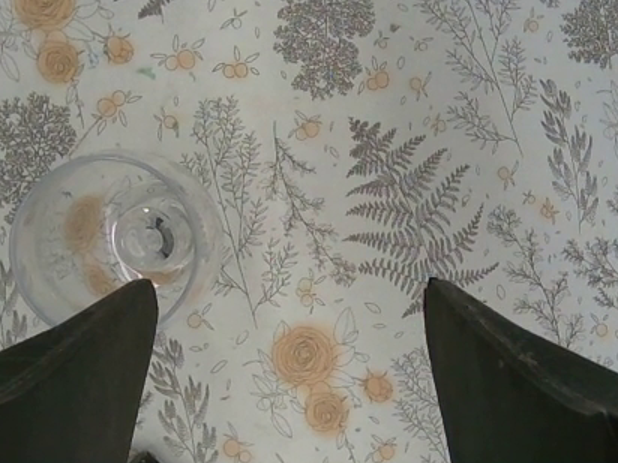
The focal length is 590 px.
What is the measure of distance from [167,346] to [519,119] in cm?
28.9

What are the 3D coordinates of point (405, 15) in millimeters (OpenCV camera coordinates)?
(67, -149, 404)

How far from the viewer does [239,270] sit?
39.4 centimetres

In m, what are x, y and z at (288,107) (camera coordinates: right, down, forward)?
(-0.014, -0.084, 0.395)

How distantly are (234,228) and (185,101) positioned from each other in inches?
3.56

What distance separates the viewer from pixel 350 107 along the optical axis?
0.401 metres

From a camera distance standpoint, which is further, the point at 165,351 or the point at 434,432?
the point at 434,432

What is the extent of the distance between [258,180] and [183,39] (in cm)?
10.6

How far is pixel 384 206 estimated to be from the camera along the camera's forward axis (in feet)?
1.330

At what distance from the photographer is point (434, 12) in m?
0.407

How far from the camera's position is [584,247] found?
0.426m

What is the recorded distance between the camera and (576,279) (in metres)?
0.426

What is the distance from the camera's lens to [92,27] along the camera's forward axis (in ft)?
1.236

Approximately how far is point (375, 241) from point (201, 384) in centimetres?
15.1

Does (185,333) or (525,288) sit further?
(525,288)

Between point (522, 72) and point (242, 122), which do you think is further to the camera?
point (522, 72)

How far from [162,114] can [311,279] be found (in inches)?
5.81

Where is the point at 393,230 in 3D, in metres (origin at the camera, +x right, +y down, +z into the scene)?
(0.058, -0.001, 0.407)

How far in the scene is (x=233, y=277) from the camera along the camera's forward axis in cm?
39.3

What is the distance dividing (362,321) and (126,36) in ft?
0.809

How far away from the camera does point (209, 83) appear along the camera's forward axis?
0.388 m
